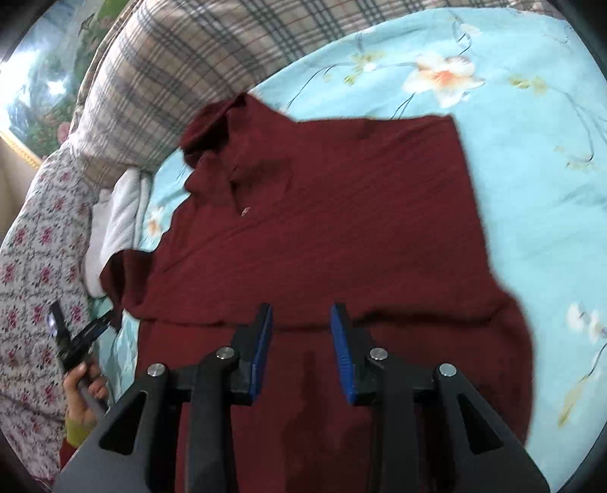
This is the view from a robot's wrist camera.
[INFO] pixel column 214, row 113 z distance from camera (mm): 346
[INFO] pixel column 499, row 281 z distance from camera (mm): 98
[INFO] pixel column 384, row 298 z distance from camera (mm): 140
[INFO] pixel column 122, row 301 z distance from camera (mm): 374
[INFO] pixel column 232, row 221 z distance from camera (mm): 275
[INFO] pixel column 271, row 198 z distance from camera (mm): 253
